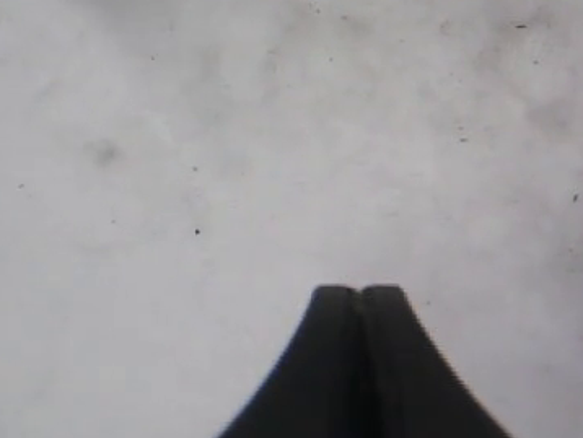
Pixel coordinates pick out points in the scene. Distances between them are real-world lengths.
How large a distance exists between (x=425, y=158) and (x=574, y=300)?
0.056 metres

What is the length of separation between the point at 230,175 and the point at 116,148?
38 mm

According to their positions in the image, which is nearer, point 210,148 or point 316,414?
point 316,414

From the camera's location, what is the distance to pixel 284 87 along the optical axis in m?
0.229

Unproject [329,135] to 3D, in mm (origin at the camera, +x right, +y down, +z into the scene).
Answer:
(11, -24, 228)

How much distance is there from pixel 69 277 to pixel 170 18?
0.299 feet

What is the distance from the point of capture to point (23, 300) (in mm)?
276

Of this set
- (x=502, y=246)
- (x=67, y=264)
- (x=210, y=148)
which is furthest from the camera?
(x=67, y=264)

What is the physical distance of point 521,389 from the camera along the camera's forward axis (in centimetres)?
22.9

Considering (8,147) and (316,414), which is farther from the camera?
(8,147)

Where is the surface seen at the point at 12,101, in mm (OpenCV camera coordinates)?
(-88, -37, 258)

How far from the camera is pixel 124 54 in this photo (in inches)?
9.53

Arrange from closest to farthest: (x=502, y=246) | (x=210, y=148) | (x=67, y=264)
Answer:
(x=502, y=246), (x=210, y=148), (x=67, y=264)

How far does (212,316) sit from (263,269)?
0.023m

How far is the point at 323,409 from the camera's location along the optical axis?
8.5cm

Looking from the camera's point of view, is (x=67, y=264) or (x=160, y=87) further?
(x=67, y=264)

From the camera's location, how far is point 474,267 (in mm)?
224

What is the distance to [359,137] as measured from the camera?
22.5 centimetres

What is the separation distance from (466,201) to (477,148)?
15 mm

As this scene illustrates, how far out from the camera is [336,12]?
0.218 metres

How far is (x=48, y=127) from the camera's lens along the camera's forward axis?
0.842 ft

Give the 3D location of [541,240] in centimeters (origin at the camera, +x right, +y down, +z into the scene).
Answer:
(6.8, 0.6, 21.6)
